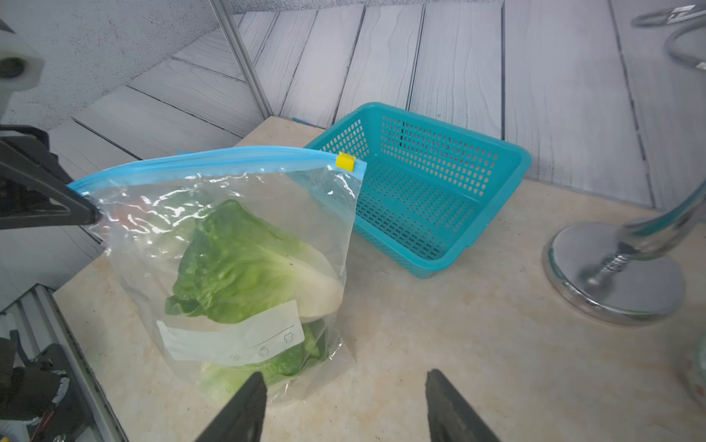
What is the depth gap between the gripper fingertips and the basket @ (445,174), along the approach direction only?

404 millimeters

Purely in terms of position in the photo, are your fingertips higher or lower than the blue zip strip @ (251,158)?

lower

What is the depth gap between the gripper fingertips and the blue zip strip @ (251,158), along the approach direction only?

139 millimeters

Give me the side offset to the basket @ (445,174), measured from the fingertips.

right 179 millimeters

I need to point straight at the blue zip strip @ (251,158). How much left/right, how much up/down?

left 80 millimeters and up 50 millimeters

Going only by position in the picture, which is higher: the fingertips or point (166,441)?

the fingertips

